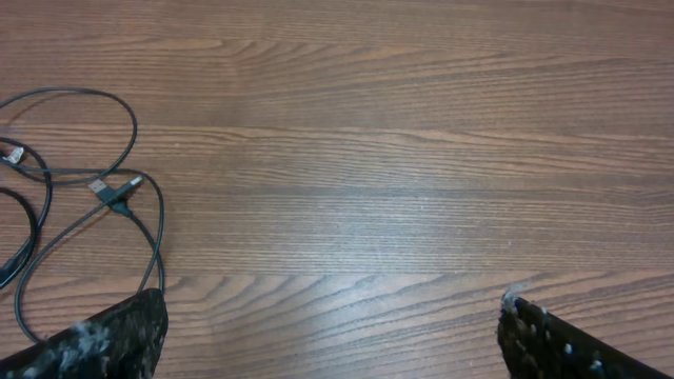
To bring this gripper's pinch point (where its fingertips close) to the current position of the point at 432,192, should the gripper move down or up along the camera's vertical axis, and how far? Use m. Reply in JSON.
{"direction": "up", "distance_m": 0.032}

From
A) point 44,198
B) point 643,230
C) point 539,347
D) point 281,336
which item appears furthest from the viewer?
point 643,230

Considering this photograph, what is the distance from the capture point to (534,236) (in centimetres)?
36.3

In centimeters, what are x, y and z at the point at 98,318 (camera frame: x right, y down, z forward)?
(-5.1, 2.7, 7.2)

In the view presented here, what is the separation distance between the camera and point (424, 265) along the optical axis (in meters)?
0.34

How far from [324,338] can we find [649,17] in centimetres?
62.9

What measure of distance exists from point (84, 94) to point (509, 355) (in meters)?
0.46

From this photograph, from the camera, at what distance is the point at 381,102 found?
1.331 feet

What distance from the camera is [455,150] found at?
391mm

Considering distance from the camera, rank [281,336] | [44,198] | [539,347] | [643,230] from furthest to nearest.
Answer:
1. [643,230]
2. [44,198]
3. [281,336]
4. [539,347]

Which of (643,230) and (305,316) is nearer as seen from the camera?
(305,316)

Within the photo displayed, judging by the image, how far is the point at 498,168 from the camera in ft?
1.27

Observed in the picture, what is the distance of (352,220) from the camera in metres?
0.35

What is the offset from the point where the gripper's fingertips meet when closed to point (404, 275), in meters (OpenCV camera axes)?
(0.067, 0.051, 0.243)

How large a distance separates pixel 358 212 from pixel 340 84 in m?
0.16

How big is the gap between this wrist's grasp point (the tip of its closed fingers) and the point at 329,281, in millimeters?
241

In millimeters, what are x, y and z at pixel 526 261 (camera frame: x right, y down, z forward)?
(195, 74, 353)

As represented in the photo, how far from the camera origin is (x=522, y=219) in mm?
368

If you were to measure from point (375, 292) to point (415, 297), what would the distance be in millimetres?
39

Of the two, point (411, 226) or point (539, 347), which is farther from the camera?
point (411, 226)

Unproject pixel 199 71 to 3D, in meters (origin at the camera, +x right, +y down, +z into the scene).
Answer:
(-0.163, -0.140, 0.401)

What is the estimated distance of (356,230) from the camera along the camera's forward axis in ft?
1.15

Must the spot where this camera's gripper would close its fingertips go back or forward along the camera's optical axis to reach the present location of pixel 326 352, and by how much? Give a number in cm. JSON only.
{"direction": "forward", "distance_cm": 21.3}

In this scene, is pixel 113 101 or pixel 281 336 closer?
pixel 281 336

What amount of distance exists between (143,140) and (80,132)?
0.222ft

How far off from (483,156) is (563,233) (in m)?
0.12

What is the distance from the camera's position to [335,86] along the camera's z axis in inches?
16.08
